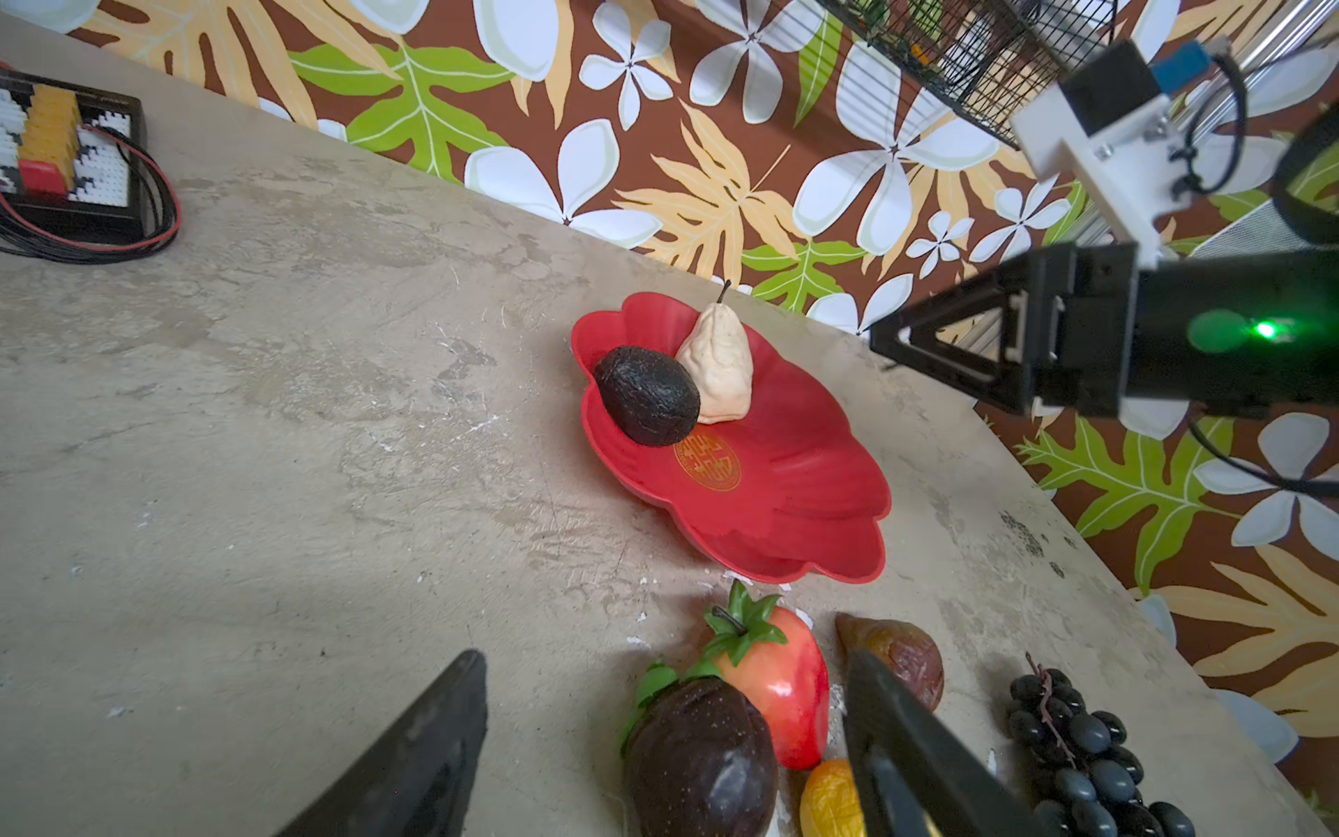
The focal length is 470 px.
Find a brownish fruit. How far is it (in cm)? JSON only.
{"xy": [895, 640], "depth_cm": 26.4}
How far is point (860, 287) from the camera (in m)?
0.725
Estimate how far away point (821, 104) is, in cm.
53.7
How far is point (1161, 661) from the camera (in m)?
0.481
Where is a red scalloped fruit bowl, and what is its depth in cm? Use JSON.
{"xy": [774, 492], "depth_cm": 37.4}
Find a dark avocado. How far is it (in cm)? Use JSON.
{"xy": [648, 390], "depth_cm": 30.4}
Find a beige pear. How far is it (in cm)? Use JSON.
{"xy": [713, 356], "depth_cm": 34.7}
